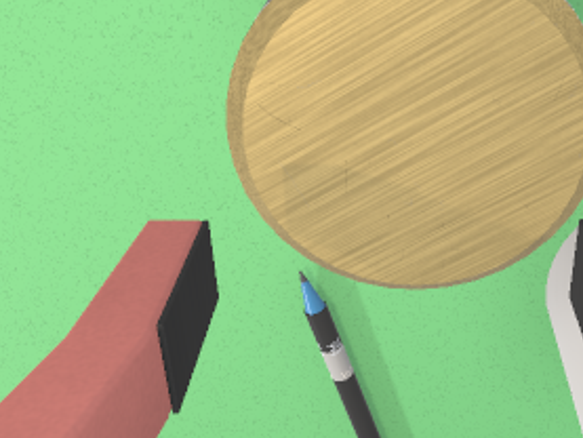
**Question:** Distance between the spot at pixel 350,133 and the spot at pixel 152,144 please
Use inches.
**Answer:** 5.7 inches.

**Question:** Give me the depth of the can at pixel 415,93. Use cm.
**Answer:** 13.5 centimeters.

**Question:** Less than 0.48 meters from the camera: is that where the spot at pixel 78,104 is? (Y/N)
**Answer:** Y.

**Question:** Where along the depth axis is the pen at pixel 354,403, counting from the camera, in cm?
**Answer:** 31.0 centimeters.

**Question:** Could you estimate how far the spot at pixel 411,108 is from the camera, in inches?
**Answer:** 5.4 inches.

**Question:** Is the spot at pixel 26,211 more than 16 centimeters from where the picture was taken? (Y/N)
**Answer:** Y.

